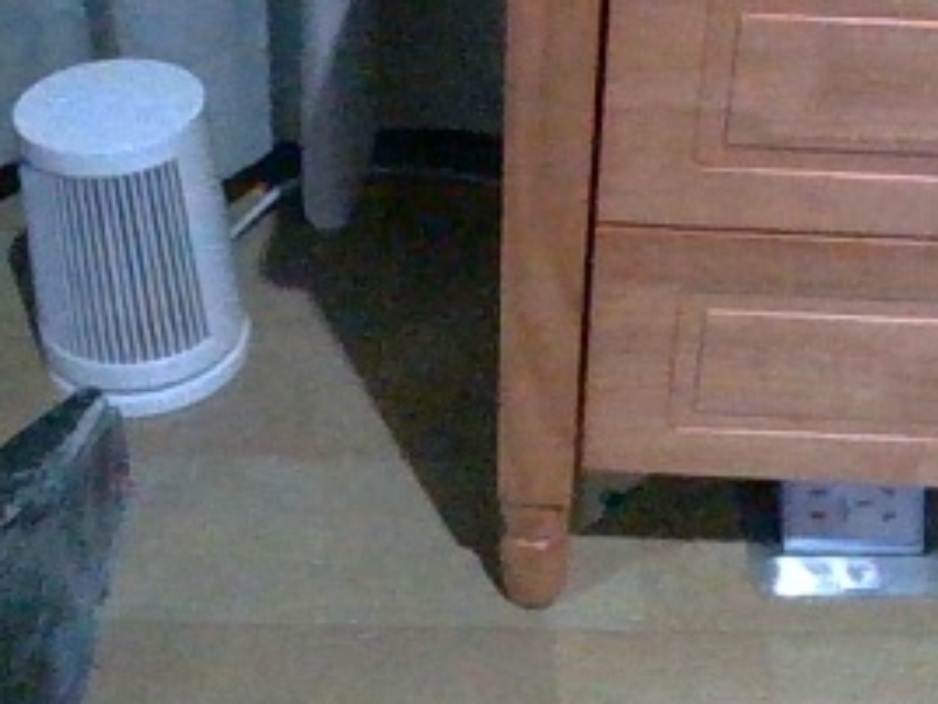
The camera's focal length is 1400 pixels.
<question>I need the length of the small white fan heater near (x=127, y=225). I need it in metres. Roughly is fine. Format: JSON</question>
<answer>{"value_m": 0.22}</answer>
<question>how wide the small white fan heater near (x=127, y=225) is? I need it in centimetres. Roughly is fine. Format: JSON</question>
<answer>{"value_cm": 12}</answer>
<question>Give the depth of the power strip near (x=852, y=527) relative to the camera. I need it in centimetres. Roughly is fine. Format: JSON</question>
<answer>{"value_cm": 77}</answer>
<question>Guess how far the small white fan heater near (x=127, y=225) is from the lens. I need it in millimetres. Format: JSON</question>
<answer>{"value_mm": 825}</answer>
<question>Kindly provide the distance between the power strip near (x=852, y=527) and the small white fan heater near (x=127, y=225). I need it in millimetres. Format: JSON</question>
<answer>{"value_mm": 450}</answer>
